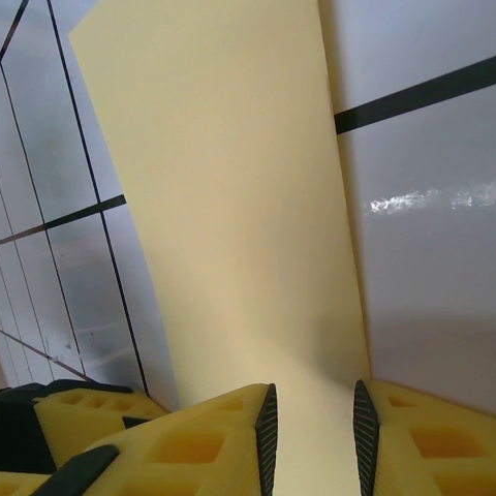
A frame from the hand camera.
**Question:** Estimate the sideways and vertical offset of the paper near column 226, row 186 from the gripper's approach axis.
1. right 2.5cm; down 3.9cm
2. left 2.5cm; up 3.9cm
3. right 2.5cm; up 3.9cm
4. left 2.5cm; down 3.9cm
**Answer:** 2. left 2.5cm; up 3.9cm

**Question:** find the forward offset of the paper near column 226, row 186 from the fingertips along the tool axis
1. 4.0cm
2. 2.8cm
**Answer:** 1. 4.0cm

